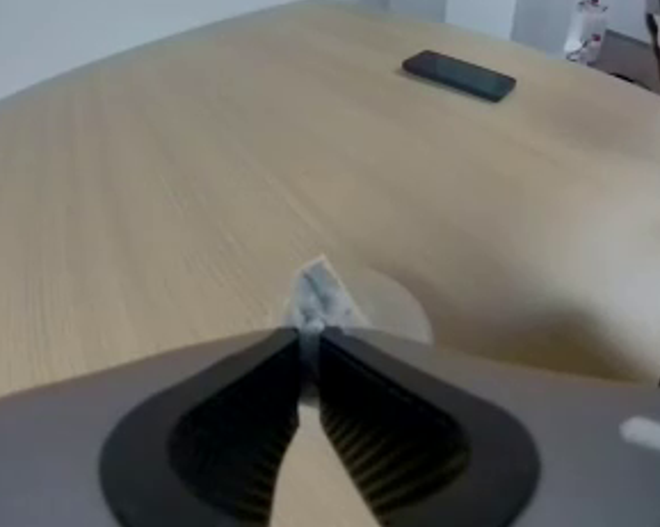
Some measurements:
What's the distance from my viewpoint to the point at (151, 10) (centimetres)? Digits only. 58.5
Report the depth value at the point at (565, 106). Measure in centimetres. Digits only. 37.3
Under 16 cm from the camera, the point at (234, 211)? no
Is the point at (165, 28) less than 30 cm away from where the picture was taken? no
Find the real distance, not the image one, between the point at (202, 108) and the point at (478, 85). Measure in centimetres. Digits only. 36.9
